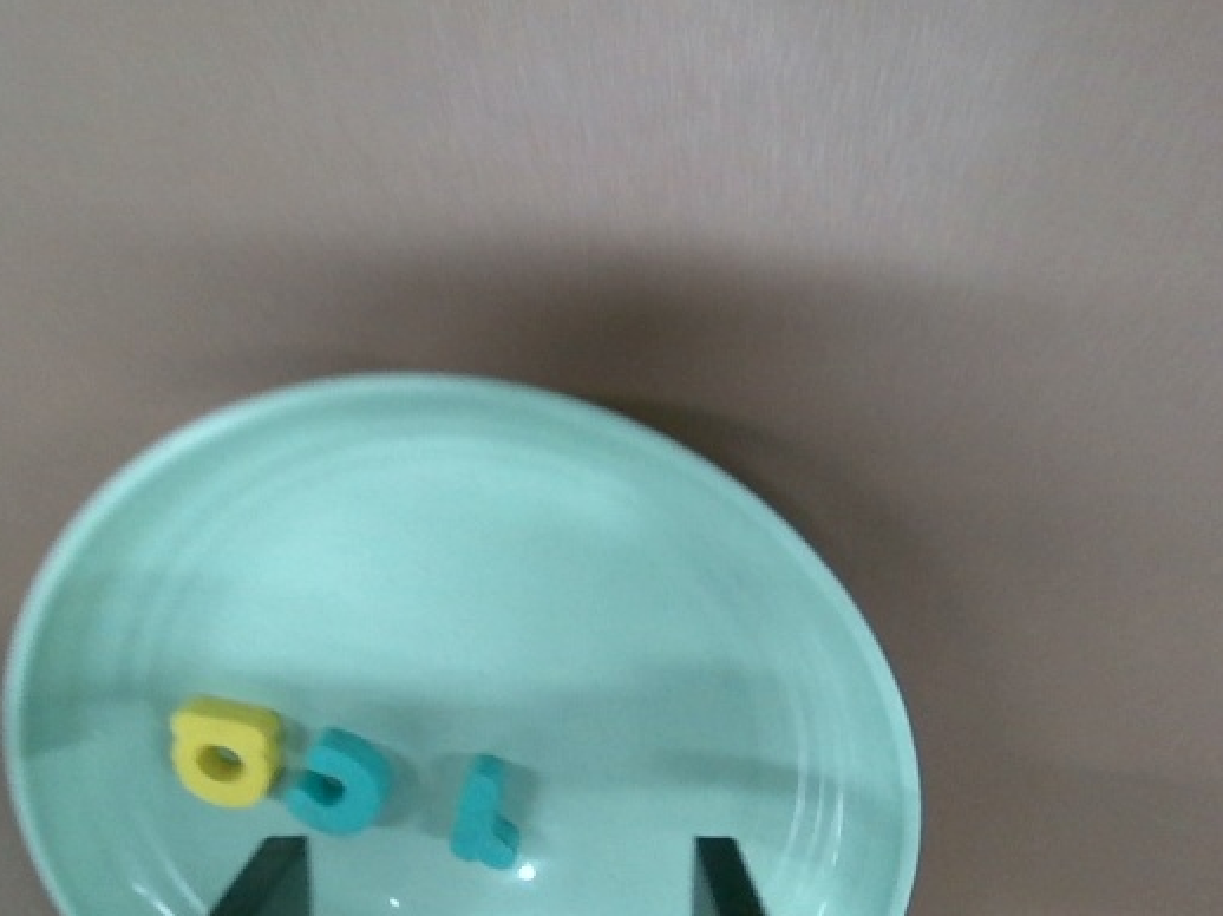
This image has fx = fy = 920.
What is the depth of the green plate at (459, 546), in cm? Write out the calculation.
Real span ≈ 19.1 cm
Edge pixels: (3, 730), (910, 730)
Span in the image = 910 − 3 = 907 px
Distance from the camera = focal length × real span / span in the image = 920 × 19.1 / 907 = 19.4 cm
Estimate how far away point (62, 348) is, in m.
0.198
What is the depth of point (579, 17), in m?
0.166
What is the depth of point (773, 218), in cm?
17.4
